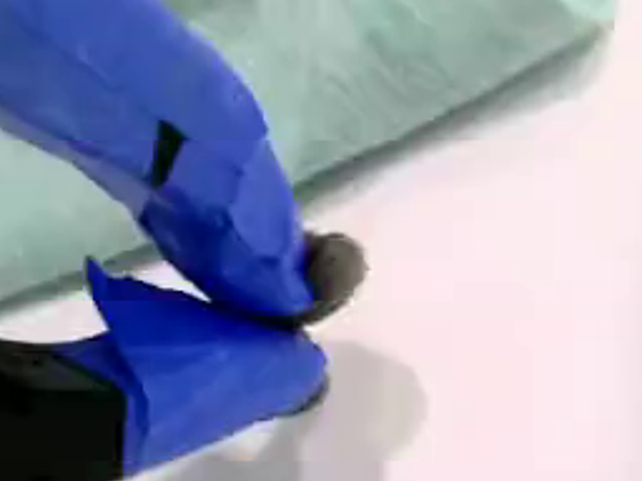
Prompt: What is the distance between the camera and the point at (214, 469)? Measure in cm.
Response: The range from the camera to the point at (214, 469) is 17.6 cm.

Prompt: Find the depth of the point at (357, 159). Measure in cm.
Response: In camera coordinates, the point at (357, 159) has a depth of 19.3 cm.

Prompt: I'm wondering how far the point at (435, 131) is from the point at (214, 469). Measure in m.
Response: The distance separating the point at (214, 469) and the point at (435, 131) is roughly 0.074 m.

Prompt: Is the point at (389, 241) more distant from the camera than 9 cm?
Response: yes

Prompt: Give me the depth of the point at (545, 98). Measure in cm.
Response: The distance from the camera to the point at (545, 98) is 17.8 cm.

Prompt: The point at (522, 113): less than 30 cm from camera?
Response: yes

